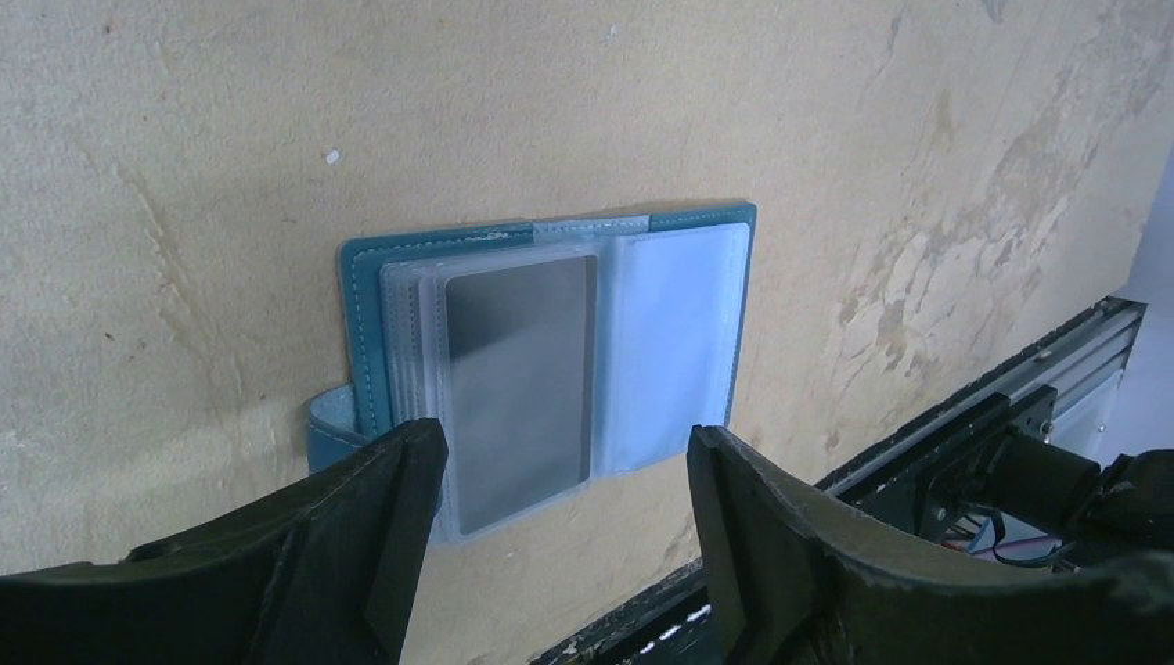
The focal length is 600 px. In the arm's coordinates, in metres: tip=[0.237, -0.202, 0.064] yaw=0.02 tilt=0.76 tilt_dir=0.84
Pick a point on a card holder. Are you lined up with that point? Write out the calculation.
Card holder: pixel (555, 333)
Spot straight below the gripper: (495, 380)
Error right in the picture ≈ 0.021 m
Error up in the picture ≈ 0.011 m
Picture right, in the arm's axes = (cos(yaw), sin(yaw)) = (cos(0.02), sin(0.02)) = (1.000, 0.020)
Picture up, in the arm's axes = (-sin(yaw), cos(yaw)) = (-0.020, 1.000)
Move = error right · picture right + error up · picture up = 0.021 · (1.000, 0.020) + 0.011 · (-0.020, 1.000) = (0.021, 0.011) m
New position = tip + move = (0.237, -0.202) + (0.021, 0.011) = (0.258, -0.191) m
Length of the move = √(0.021² + 0.011²) = 0.024 m
Lined up (within 0.02 m)? 0.024 ≥ 0.02, so no
